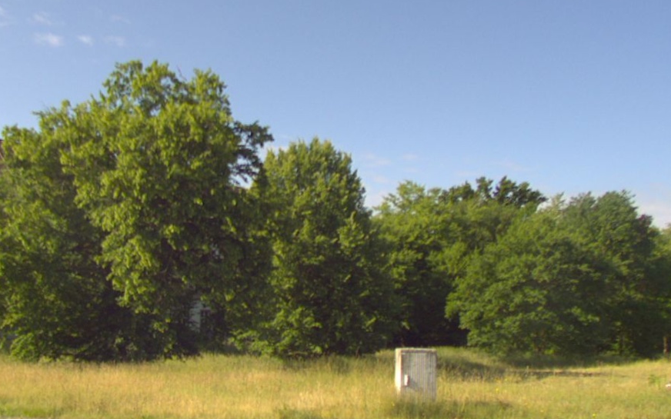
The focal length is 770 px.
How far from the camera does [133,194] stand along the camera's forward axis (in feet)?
81.3

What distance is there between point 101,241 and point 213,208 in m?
5.58

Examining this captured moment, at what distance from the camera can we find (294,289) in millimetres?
39701

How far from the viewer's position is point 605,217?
63.8 metres

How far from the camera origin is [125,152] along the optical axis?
84.9 feet

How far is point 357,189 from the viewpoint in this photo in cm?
4397

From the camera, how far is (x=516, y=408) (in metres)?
13.1

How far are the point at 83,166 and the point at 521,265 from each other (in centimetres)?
3263

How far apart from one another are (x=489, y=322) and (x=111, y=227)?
36109 mm

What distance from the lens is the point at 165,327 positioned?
28229 millimetres

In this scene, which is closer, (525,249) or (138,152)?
(138,152)

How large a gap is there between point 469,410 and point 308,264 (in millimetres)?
28160

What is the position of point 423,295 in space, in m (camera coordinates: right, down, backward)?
(7.22, 7.08, -66.49)

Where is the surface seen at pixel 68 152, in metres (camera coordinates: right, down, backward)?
(-10.48, -2.28, -29.41)

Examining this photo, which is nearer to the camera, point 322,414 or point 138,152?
point 322,414

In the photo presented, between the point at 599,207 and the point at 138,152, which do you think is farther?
the point at 599,207

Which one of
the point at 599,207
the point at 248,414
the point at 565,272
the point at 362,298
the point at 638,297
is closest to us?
the point at 248,414

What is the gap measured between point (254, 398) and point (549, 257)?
40354 millimetres

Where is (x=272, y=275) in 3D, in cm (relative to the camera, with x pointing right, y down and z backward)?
(-236, 237, -2866)

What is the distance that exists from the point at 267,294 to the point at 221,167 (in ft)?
19.2

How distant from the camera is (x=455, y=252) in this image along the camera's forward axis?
2829 inches

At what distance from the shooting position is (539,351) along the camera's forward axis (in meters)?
53.0

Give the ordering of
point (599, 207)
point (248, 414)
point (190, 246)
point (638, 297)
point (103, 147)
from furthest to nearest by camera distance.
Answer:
point (638, 297) → point (599, 207) → point (103, 147) → point (190, 246) → point (248, 414)
